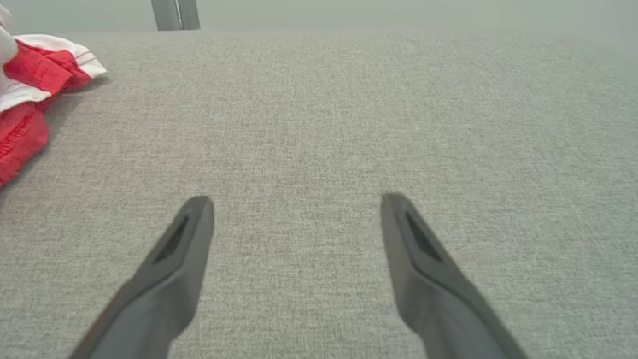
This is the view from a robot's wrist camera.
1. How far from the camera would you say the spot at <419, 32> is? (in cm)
The spot at <419, 32> sits about 40.2 cm away.
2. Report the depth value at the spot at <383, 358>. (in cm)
Its depth is about 16.2 cm.
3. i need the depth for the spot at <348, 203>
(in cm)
Depth: 21.5 cm.
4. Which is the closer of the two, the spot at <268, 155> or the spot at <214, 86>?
I'd say the spot at <268, 155>.
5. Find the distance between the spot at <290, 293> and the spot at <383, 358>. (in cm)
I'd say 4.4 cm.
